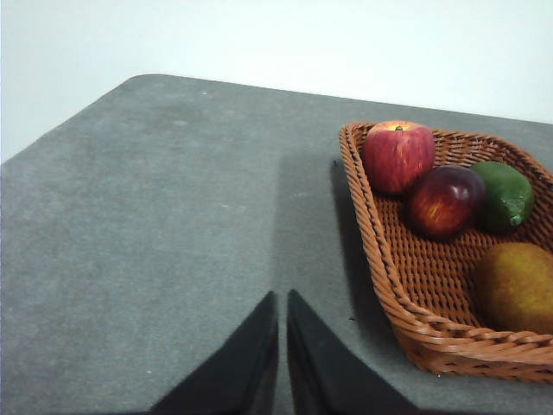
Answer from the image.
<question>Is the golden oval fruit on the gripper's right or left side?
A) right
B) left</question>
<answer>A)</answer>
<question>Do we move right or left to line up with the red apple?
A) left
B) right</question>
<answer>B)</answer>
<question>does the gripper's pointing line pass within 3 centimeters of the brown wicker basket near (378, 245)
A) No
B) Yes</question>
<answer>A)</answer>
<question>Give the along-axis distance from the fingertip plane to the golden oval fruit.
A) 7.0 centimeters
B) 15.3 centimeters
C) 10.4 centimeters
D) 4.7 centimeters</question>
<answer>C)</answer>
<question>How far does the TCP still need to travel forward to reach the level of the green fruit near (505, 194)?
A) 21.5 centimeters
B) 34.5 centimeters</question>
<answer>A)</answer>
<question>tcp to the brown wicker basket along the approach axis, how far
A) 8.0 centimeters
B) 11.9 centimeters</question>
<answer>B)</answer>
<question>Please estimate the fingertips' distance from the dark red-purple fruit near (442, 201).
A) 10.8 centimeters
B) 23.6 centimeters
C) 4.9 centimeters</question>
<answer>B)</answer>
